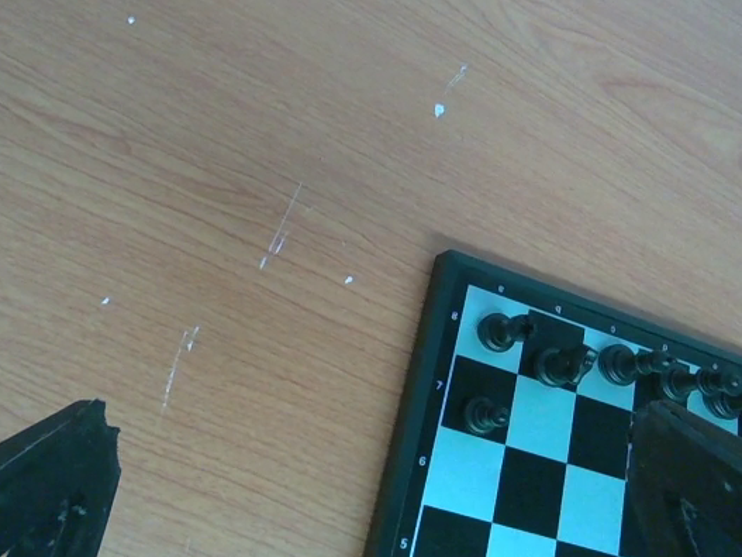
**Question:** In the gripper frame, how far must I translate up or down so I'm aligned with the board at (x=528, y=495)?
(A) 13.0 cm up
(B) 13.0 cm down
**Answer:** B

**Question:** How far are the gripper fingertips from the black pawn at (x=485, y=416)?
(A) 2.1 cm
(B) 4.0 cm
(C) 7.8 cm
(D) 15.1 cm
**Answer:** D

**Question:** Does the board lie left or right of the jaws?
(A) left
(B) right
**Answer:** B

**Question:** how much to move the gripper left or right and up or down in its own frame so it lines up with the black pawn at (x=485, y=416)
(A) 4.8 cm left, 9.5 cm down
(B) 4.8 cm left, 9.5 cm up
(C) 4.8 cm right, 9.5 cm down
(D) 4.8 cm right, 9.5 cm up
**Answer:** C

